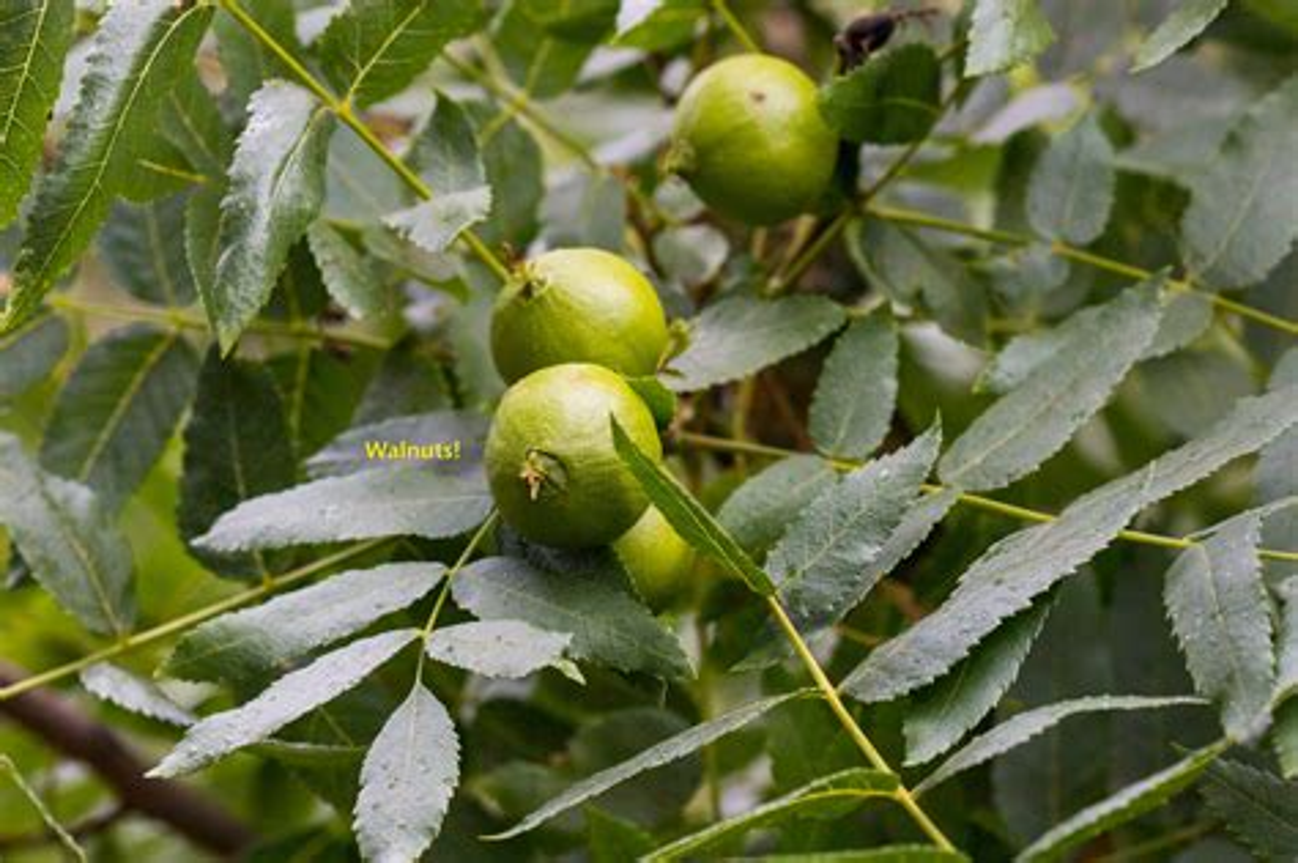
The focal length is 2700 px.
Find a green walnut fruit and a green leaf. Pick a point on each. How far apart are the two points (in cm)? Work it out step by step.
Green walnut fruit: pixel (568, 456), depth ~ 59.9 cm
Green leaf: pixel (650, 760), depth ~ 56.7 cm
Difference across the image ~ 6.6 cm
Depth difference = 59.9 - 56.7 = 3.2 cm
Distance = sqrt(difference across the image**2 + depth difference**2) = sqrt(6.6**2 + 3.2**2) = 7.3 cm
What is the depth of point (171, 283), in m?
0.76
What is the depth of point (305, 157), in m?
0.64
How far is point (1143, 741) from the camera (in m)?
0.71
